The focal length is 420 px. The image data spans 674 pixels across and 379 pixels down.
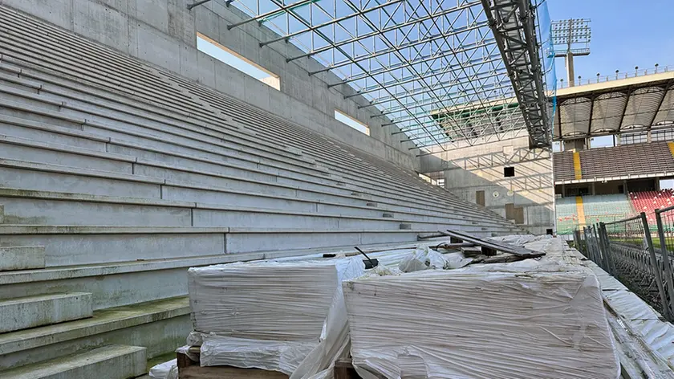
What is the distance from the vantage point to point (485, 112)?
24.1 m

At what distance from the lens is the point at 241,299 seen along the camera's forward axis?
1.88m

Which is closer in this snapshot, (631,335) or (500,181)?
(631,335)

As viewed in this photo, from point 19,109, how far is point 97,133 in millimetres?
772

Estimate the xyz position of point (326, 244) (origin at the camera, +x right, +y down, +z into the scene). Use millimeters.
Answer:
(-171, 866, 6594)

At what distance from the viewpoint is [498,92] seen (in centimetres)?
2186

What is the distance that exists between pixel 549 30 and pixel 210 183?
1403 cm

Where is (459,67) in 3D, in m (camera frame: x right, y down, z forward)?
(5.40, -5.40, 18.45)

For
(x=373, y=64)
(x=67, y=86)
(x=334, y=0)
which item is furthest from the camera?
(x=373, y=64)

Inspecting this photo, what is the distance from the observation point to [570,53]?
45250 mm

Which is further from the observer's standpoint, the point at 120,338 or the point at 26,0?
the point at 26,0

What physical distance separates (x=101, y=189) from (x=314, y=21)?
11.9 meters

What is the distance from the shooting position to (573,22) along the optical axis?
47.6 metres

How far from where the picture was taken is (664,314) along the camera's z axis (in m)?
4.63

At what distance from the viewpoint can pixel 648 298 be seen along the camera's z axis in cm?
581

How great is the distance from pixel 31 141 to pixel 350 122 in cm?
1813

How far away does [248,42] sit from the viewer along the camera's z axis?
14352 mm

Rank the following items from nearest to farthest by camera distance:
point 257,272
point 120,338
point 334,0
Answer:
point 257,272
point 120,338
point 334,0

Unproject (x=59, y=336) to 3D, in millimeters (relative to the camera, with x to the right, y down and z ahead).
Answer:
(-1526, 811, 2303)

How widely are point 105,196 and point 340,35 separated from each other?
13.5m

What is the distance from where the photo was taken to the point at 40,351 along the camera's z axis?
2258 mm

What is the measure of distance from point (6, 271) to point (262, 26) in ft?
46.3

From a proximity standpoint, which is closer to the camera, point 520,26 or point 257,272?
point 257,272
